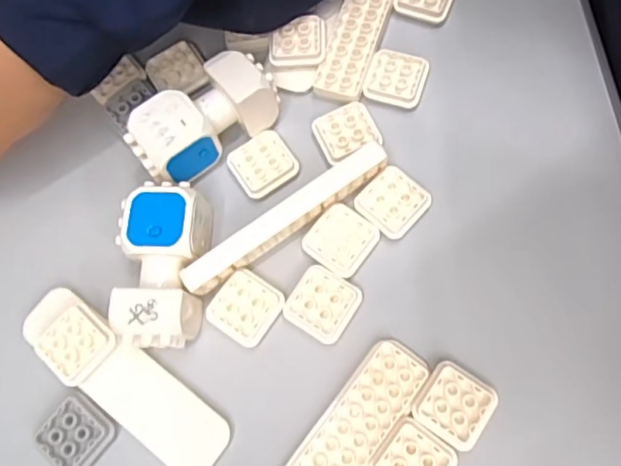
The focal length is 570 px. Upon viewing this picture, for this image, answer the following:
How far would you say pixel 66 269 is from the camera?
0.901 ft

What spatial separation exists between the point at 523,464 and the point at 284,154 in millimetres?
169

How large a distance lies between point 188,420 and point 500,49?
232 millimetres

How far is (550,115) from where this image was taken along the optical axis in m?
0.268

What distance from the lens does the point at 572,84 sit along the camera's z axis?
0.275m

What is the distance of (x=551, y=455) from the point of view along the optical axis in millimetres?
228

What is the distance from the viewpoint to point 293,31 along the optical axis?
0.919 feet

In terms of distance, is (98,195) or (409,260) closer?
(409,260)

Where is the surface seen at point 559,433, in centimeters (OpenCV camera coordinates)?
(10.3, 8.3, 23.0)

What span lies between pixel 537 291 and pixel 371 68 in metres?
0.132

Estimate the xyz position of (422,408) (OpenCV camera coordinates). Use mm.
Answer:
(46, 71, 230)

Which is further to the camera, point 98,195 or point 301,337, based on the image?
point 98,195

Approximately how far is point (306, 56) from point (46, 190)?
0.145 m

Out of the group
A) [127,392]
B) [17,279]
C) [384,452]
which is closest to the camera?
[384,452]

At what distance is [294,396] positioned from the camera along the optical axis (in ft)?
0.790

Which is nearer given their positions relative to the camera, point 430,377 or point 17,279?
point 430,377

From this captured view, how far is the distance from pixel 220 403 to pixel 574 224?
0.576ft

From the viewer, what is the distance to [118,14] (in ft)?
0.726

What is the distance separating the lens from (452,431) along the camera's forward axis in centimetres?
22.5

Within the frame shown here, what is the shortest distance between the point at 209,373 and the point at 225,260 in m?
0.050

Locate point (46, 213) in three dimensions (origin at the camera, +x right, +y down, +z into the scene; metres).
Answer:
(-0.129, -0.010, 0.284)

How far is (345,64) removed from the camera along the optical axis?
28.0 centimetres

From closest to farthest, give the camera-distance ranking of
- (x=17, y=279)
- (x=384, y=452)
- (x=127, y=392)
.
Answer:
(x=384, y=452) → (x=127, y=392) → (x=17, y=279)
